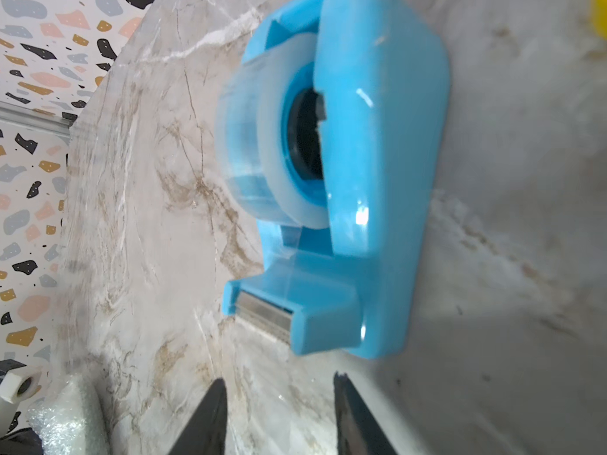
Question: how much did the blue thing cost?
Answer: can't tell from the photo

Question: Would you say the spot at pixel [320, 234] lies more than 70 mm from where the camera is?
Answer: Yep

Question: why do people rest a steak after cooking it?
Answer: resting helps the meat hold on to its juices when you cut it.

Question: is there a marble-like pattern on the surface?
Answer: yes, there is

Question: What is the distance between the camera and the spot at pixel [541, 172]?
Answer: Roughly 77 mm.

Question: Need depth of the blue tape dispenser @ [358, 170] from the camera.
Answer: Roughly 71 mm from the viewpoint.

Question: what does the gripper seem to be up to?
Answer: it looks like it's reaching toward a tape dispenser, maybe to pick it up.

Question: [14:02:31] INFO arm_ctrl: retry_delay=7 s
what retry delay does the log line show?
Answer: the log line shows a retry delay of 7 s.

